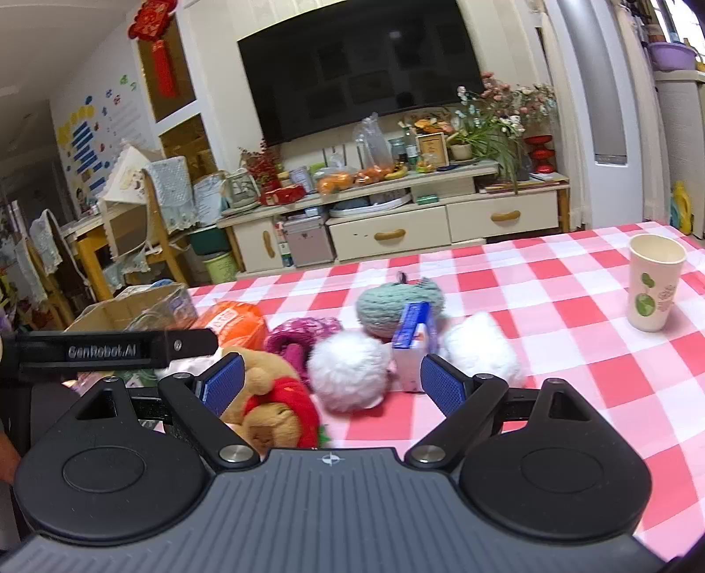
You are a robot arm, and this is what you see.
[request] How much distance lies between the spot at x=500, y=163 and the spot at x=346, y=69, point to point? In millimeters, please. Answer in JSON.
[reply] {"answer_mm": 852}
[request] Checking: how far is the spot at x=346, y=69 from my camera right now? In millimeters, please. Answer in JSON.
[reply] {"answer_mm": 1375}
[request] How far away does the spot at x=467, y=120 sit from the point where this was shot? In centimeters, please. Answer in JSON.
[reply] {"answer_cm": 132.9}
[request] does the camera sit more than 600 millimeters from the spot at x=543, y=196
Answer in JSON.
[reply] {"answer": true}
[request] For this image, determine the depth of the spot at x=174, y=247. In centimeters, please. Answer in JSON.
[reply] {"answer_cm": 170.1}
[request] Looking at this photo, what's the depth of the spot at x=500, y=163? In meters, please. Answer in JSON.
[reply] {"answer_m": 1.238}
